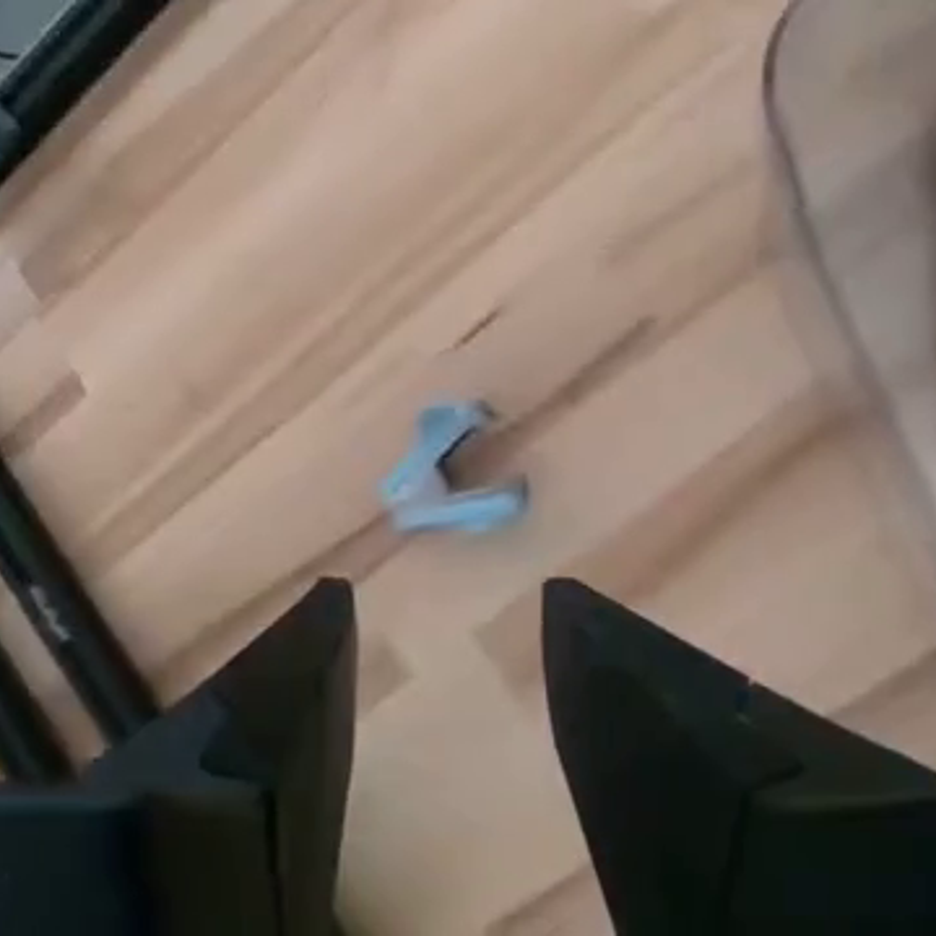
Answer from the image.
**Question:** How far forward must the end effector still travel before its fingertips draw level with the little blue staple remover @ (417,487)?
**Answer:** 205 millimetres.

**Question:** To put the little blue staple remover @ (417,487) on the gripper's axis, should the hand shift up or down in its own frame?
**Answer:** Down.

